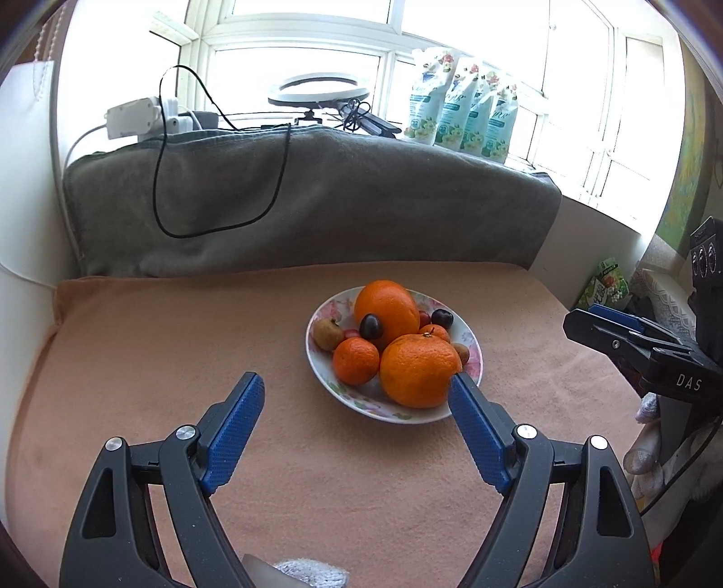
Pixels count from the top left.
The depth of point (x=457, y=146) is 48.7 centimeters.
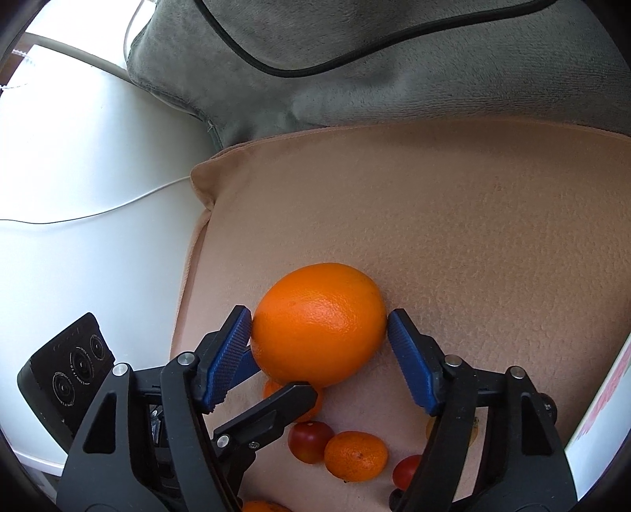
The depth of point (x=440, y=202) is 12.7 centimeters.
